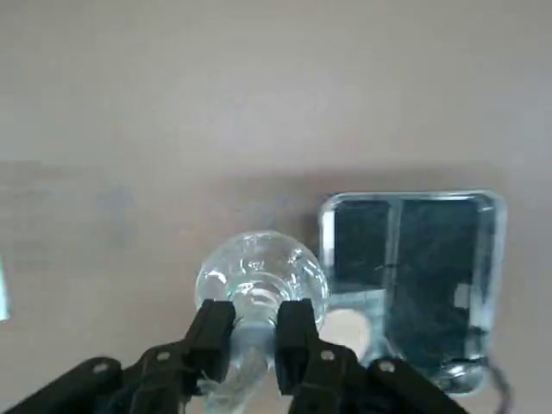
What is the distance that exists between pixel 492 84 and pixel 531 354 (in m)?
0.342

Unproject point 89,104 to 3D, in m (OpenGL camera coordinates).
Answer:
(-0.229, 0.128, -0.399)

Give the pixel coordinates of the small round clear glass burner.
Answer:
(260, 274)

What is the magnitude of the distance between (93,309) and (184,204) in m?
0.196

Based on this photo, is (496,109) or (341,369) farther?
(496,109)

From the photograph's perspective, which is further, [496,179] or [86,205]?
[86,205]

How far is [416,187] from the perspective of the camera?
1.296 ft

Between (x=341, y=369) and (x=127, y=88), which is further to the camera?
(x=127, y=88)

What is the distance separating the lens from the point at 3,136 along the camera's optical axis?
0.412 m

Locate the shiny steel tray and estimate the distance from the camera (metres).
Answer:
[412, 285], 0.417 metres

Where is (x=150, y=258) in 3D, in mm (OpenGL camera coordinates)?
(-166, -62, -430)

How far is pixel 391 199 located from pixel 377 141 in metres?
0.071

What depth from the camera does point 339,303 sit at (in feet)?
1.336

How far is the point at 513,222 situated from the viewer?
0.396 metres

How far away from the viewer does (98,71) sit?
0.392 m

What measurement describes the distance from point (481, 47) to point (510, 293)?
0.294 metres

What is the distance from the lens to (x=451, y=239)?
15.88 inches

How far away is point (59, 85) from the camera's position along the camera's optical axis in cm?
39.7

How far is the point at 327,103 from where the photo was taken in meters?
0.384

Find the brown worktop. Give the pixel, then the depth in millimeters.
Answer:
[259, 94], 386 millimeters
